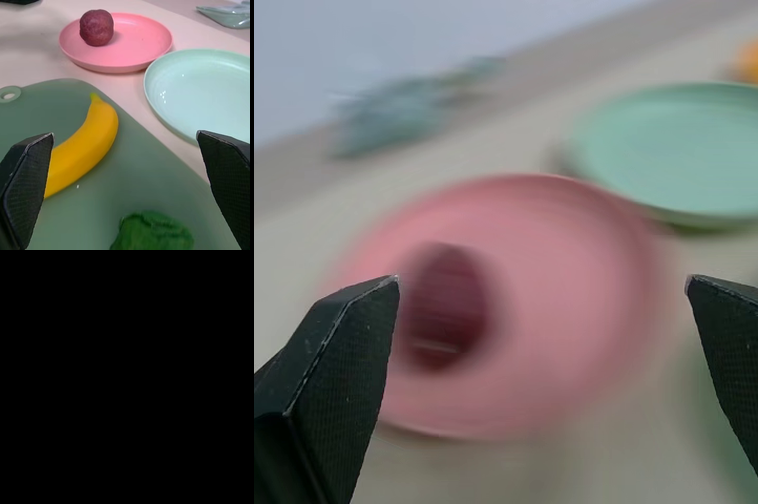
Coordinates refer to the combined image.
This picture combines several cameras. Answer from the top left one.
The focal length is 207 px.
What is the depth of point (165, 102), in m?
0.259
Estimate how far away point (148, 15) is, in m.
0.466
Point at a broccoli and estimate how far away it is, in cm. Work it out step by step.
Position in the image: (152, 230)
Opposite edges: (118, 230), (189, 230)
Size in the image = 189 - 118 = 71 px
True size ≈ 4.3 cm
Depth = focal length · true size / size in the image = 207 · 4.3 / 71 = 12.5 cm
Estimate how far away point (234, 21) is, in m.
0.427
